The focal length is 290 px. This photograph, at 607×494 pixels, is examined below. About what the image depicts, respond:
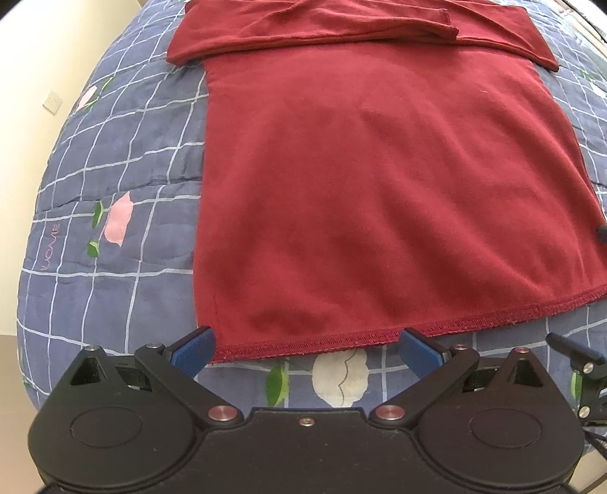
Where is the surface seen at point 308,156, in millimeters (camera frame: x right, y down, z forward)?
(4, -72, 218)

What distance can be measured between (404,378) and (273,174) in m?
0.179

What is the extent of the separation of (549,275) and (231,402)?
265 mm

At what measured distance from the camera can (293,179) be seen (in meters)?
0.215

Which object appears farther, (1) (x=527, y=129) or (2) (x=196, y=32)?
(2) (x=196, y=32)

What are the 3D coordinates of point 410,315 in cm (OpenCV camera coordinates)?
(7.2, 4.6, 18.0)

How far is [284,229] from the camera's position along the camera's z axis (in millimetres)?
207

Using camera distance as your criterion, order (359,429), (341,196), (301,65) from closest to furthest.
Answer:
(359,429) → (341,196) → (301,65)

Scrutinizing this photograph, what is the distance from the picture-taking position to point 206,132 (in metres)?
0.237

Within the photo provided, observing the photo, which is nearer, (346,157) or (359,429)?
(359,429)

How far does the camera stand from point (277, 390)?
0.182 meters

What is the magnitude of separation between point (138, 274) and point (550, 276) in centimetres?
34.3

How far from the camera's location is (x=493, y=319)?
15.8 cm

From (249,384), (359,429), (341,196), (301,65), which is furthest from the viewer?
(301,65)

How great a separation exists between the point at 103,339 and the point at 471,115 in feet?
1.308

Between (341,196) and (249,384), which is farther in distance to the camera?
(341,196)

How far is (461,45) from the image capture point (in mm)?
244

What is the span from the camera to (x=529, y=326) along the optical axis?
6.25 inches

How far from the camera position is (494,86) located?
215 mm

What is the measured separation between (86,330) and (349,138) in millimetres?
298

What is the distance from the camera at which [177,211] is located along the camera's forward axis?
228 millimetres

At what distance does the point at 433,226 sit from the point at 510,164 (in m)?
0.108

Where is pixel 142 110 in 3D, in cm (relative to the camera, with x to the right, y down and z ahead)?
(-19.2, -16.5, 27.2)
